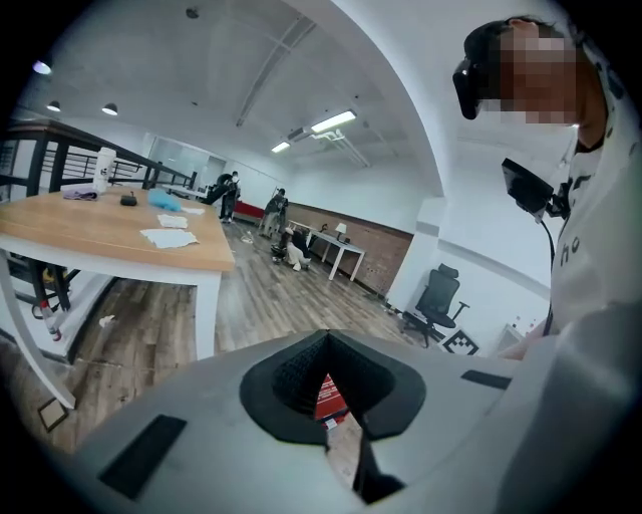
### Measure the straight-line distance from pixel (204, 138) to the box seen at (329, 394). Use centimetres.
around 678.0 cm

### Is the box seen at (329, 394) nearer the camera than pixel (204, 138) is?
yes

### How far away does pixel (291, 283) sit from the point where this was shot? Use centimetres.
around 214.4 cm

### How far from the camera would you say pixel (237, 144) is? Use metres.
around 4.234 m

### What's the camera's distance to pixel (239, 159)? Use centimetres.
around 447.3 cm

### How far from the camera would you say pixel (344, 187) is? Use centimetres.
around 392.4 cm

